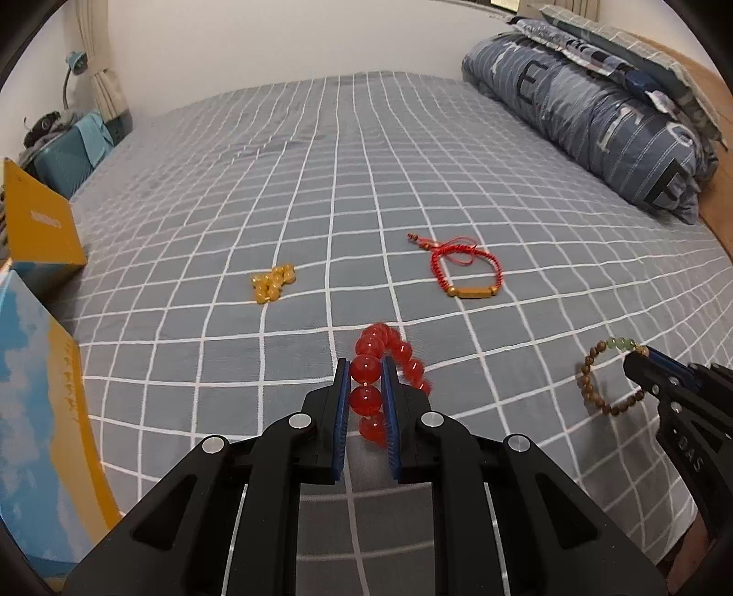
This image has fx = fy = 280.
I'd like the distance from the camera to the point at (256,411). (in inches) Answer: around 6.2 inches
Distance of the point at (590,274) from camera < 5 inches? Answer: no
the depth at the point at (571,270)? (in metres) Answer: around 0.231 metres
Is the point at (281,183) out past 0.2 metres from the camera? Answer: yes
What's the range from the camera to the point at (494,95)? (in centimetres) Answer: around 70.8 centimetres
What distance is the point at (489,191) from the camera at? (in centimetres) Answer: around 33.4 centimetres
